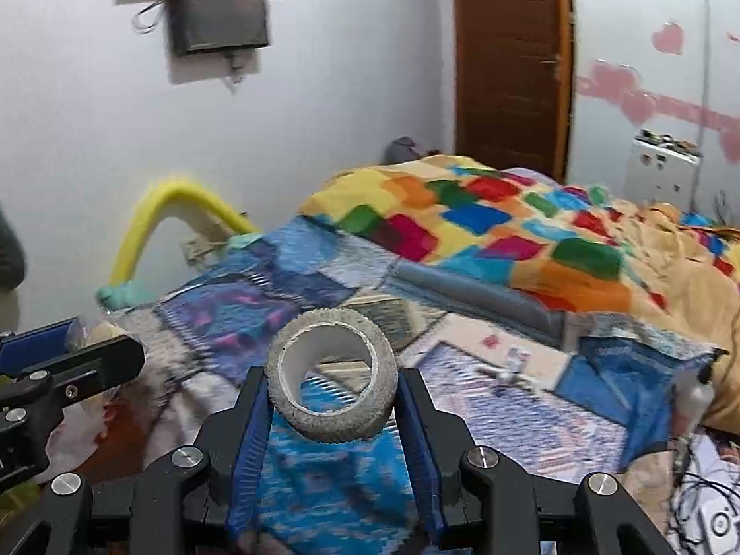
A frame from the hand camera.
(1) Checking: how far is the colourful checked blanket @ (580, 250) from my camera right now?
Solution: about 67.4 centimeters
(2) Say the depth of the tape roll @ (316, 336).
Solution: about 12.3 centimeters
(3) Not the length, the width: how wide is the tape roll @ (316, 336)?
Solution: about 3.7 centimeters
